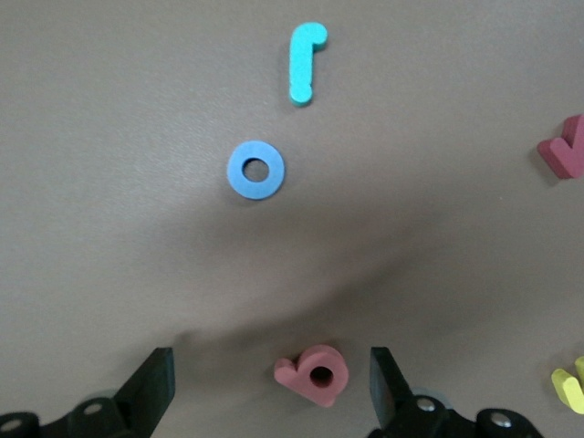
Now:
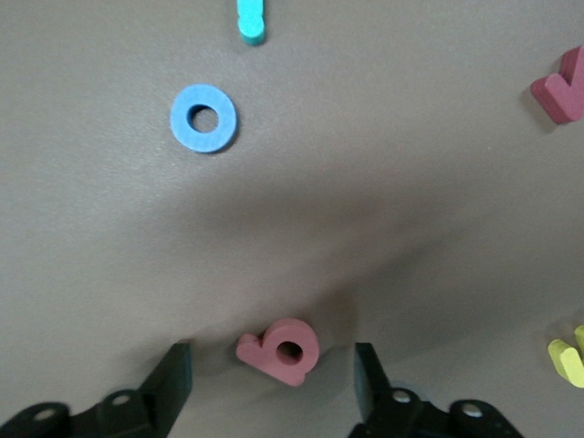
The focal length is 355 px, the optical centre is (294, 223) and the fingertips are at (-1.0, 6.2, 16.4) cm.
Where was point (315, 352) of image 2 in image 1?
[344, 377]
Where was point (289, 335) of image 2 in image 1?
[322, 361]
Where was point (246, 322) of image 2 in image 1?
[283, 348]
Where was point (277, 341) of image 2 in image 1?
[311, 367]
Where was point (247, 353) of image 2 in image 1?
[284, 376]
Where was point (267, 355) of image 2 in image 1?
[302, 379]
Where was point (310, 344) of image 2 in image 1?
[340, 369]
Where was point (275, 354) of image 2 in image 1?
[308, 378]
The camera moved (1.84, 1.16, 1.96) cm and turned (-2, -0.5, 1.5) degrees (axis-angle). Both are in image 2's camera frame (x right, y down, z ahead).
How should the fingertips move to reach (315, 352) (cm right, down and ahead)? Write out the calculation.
In image 1: (344, 377)
Lens distortion: small
With the camera's turn undone = (344, 377) rotated by (2, 0.5, -1.5) degrees = (350, 361)
Disparity in x = 350 - 315 = 35 px
Pixels from centre = 350 - 294 = 56 px
Depth = (focal length * move right - pixels from centre * move ahead) / disparity = (355 * 1.84 - 56 * 1.96) / 35 = (653.2 - 109.76) / 35 = 543.44 / 35 = 15.5 cm
Right of the camera = (x - centre x) * depth / focal length = (315 - 294) * 15.5 / 355 = 0.9 cm
Down from the camera = (y - centre y) * depth / focal length = (352 - 223) * 15.5 / 355 = 5.6 cm
Offset = (right, down, depth) - fingertips = (0.9, 5.6, 15.5) - (-1.0, 6.2, 16.4) = (1.9, -0.6, -0.9) cm
Between the fingers? yes
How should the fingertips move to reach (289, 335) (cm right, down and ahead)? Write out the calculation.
In image 1: (322, 361)
Lens distortion: small
With the camera's turn undone = (322, 361) rotated by (2, 0.5, -1.5) degrees = (328, 346)
Disparity in x = 328 - 289 = 39 px
Pixels from centre = 328 - 294 = 34 px
Depth = (focal length * move right - pixels from centre * move ahead) / disparity = (355 * 1.84 - 34 * 1.96) / 39 = (653.2 - 66.64) / 39 = 586.56 / 39 = 15.0 cm
Right of the camera = (x - centre x) * depth / focal length = (289 - 294) * 15.0 / 355 = -0.2 cm
Down from the camera = (y - centre y) * depth / focal length = (335 - 223) * 15.0 / 355 = 4.7 cm
Offset = (right, down, depth) - fingertips = (-0.2, 4.7, 15.0) - (-1.0, 6.2, 16.4) = (0.8, -1.5, -1.4) cm
Between the fingers? maybe
